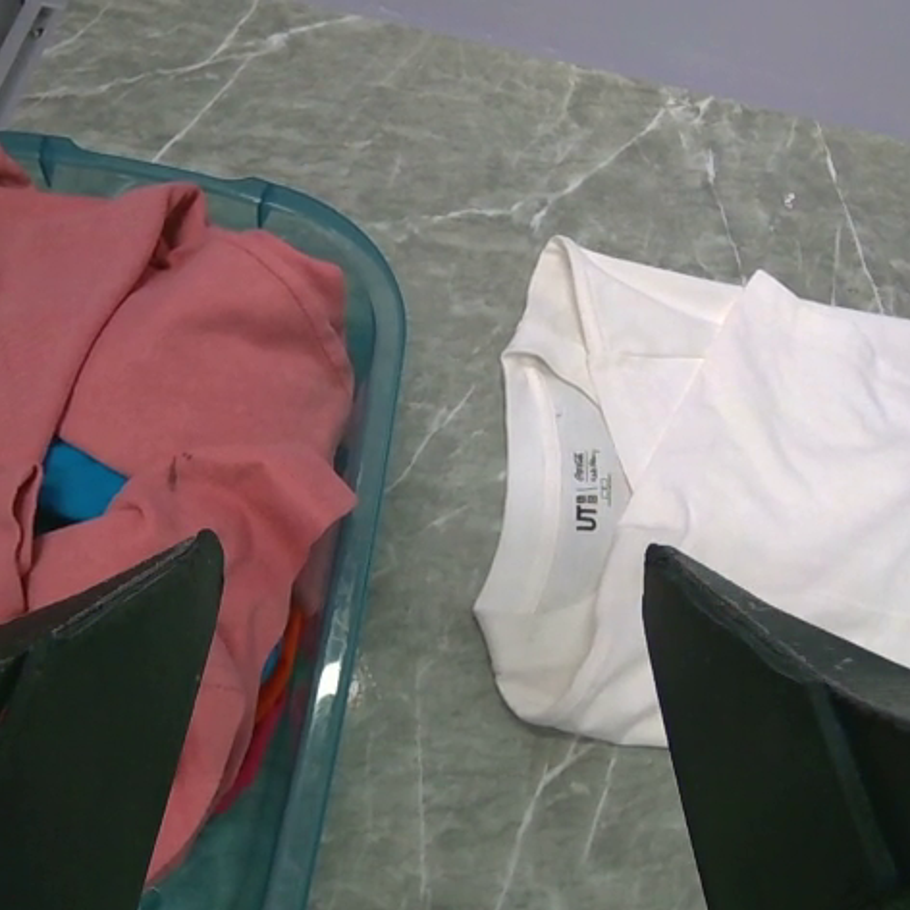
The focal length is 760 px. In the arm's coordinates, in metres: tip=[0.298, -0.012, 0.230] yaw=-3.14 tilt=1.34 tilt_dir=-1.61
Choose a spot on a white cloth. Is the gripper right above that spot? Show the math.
White cloth: at (833, 454)
Spot straight below the gripper: (357, 712)
Error right in the picture ≈ 0.263 m
Error up in the picture ≈ 0.152 m
Picture right, in the arm's axes = (cos(yaw), sin(yaw)) = (cos(-3.14), sin(-3.14)) = (-1.000, -0.002)
Picture up, in the arm's axes = (-sin(yaw), cos(yaw)) = (0.002, -1.000)
Move = error right × picture right + error up × picture up = 0.263 × (-1.000, -0.002) + 0.152 × (0.002, -1.000) = (-0.263, -0.153) m
Goal = tip + move = (0.298, -0.012) + (-0.263, -0.153) = (0.035, -0.165) m
Length of the move = √((-0.263)² + (-0.153)²) = 0.304 m
Lined up (within 0.02 m)? 0.304 ≥ 0.02, so no
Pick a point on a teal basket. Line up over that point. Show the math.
Teal basket: at (272, 847)
Spot straight below the gripper: (357, 712)
Error right in the picture ≈ -0.029 m
Error up in the picture ≈ -0.055 m
Picture right, in the arm's axes = (cos(yaw), sin(yaw)) = (cos(-3.14), sin(-3.14)) = (-1.000, -0.002)
Picture up, in the arm's axes = (-sin(yaw), cos(yaw)) = (0.002, -1.000)
Move = error right × picture right + error up × picture up = -0.029 × (-1.000, -0.002) + (-0.055) × (0.002, -1.000) = (0.029, 0.055) m
Goal = tip + move = (0.298, -0.012) + (0.029, 0.055) = (0.327, 0.043) m
Length of the move = √(0.029² + 0.055²) = 0.062 m
Lined up to begin with (within 0.02 m)? 0.062 ≥ 0.02, so no
